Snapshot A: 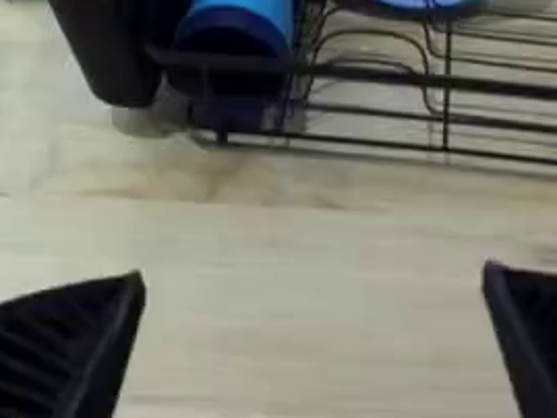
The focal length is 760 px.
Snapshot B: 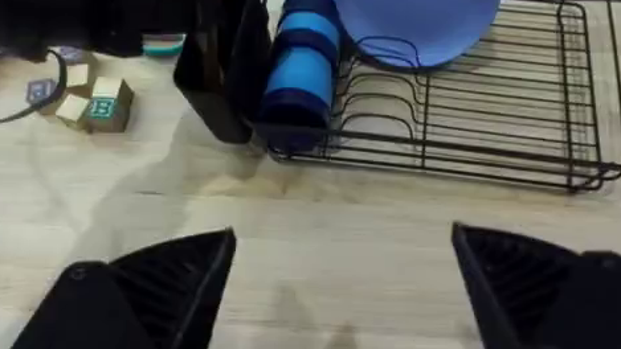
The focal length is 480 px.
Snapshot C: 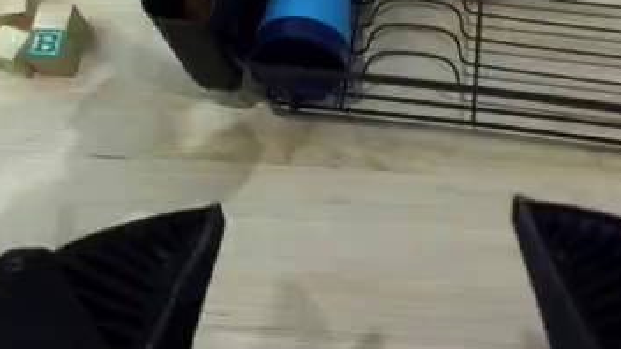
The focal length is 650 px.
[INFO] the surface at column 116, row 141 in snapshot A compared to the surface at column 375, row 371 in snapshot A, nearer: the surface at column 375, row 371 in snapshot A
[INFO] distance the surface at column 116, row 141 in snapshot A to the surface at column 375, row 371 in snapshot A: 24.0 cm
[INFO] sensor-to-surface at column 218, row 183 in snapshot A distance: 50.8 cm
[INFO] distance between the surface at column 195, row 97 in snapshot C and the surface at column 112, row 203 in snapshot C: 11.4 cm
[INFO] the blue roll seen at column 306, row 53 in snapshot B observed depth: 52.0 cm
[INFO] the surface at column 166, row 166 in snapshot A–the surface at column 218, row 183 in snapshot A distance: 3.9 cm
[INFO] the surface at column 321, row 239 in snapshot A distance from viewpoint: 48.0 cm
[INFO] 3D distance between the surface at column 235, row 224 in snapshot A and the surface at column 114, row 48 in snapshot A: 13.1 cm
